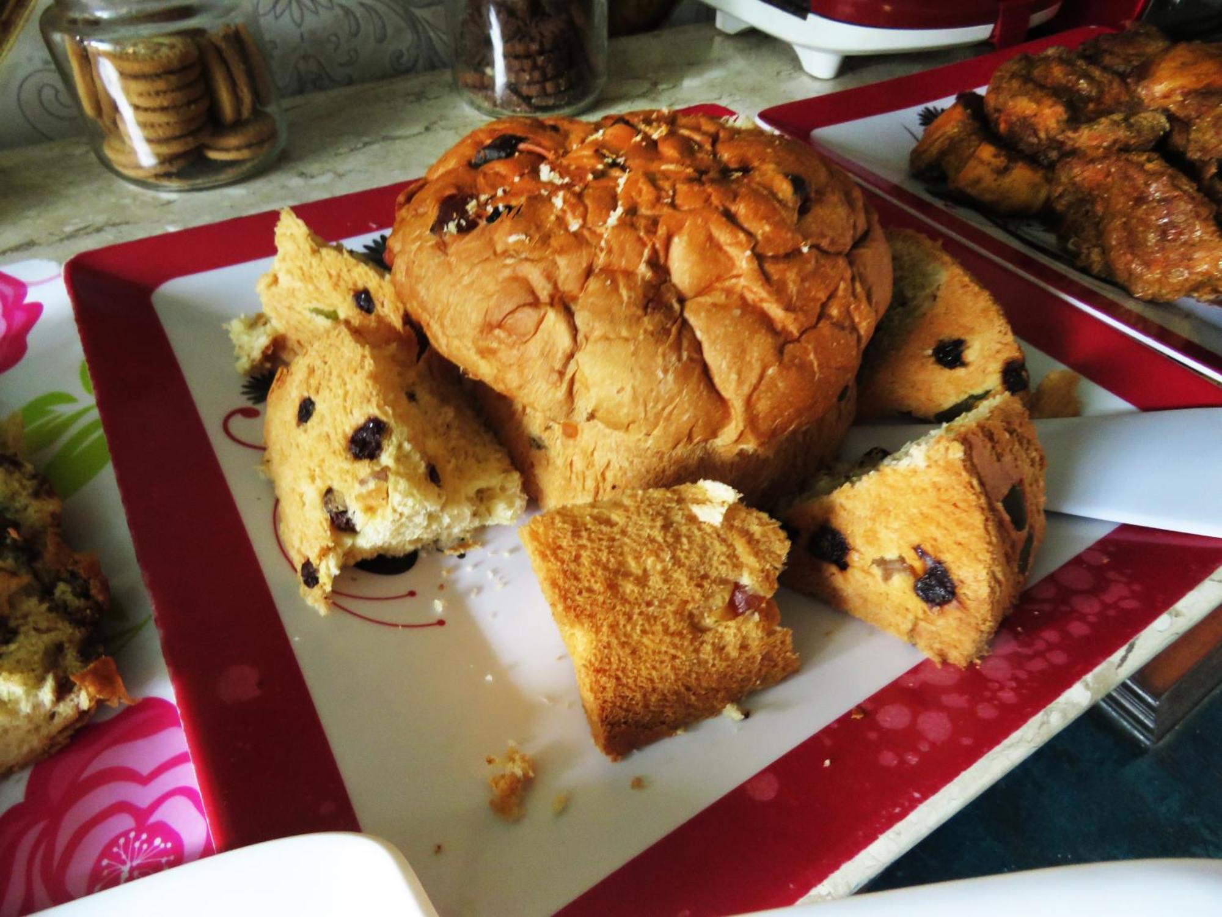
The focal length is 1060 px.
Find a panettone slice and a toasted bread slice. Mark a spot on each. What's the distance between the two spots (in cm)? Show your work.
Panettone slice: pixel (376, 458), depth ≈ 31.5 cm
Toasted bread slice: pixel (663, 605), depth ≈ 29.2 cm
Gap across the image ≈ 9.3 cm
Depth gap = 31.5 - 29.2 = 2.3 cm
Distance = √(gap across the image² + depth gap²) = √(9.3² + 2.3²) = 9.6 cm
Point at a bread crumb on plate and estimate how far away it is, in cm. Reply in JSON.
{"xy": [509, 782], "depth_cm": 27.7}
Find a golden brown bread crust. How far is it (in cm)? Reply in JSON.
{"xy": [646, 272], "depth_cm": 29.2}
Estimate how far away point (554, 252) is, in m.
0.29
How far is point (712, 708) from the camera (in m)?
0.30
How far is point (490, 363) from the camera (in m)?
0.30
